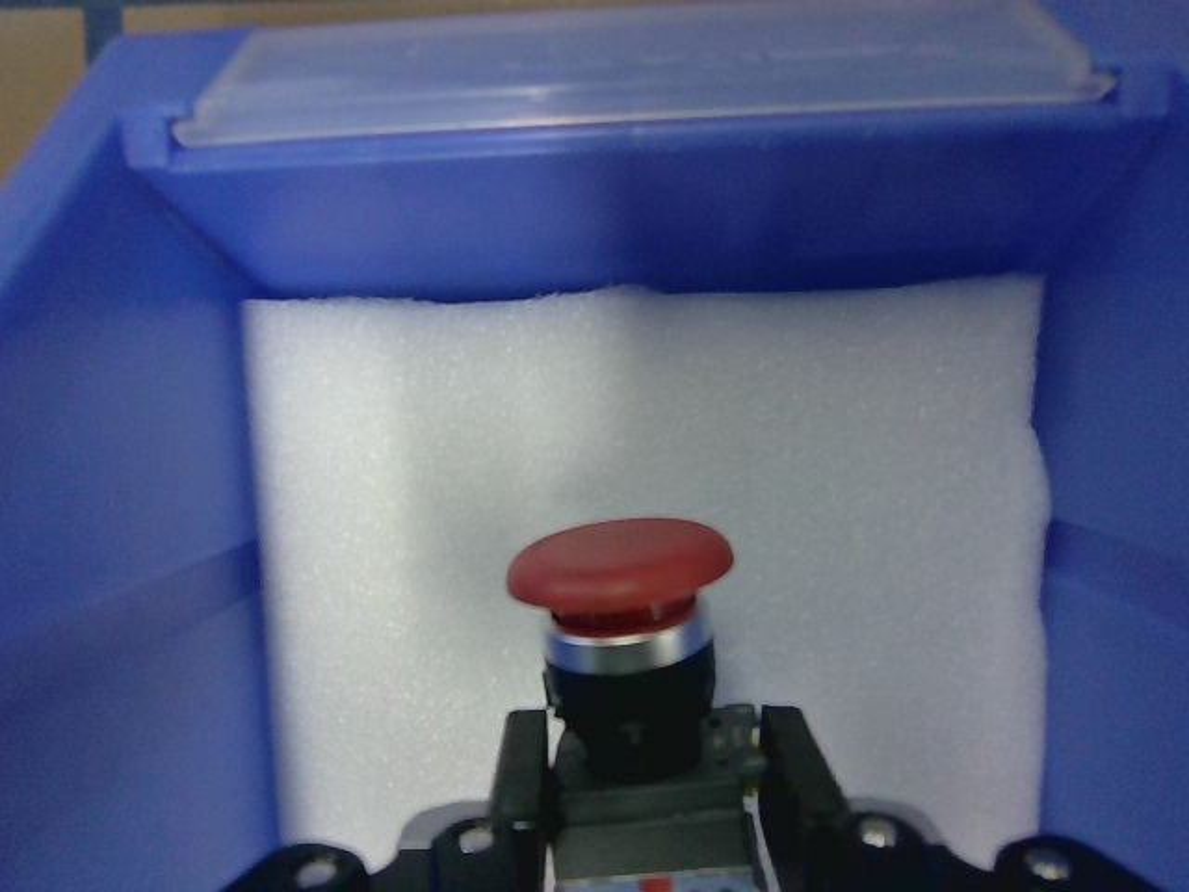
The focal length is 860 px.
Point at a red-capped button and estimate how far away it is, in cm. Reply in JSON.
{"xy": [614, 577], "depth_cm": 13.1}
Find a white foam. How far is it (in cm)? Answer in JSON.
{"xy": [848, 432], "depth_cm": 18.5}
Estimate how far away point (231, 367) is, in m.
0.18
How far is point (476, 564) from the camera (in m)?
0.19
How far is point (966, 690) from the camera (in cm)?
18.8
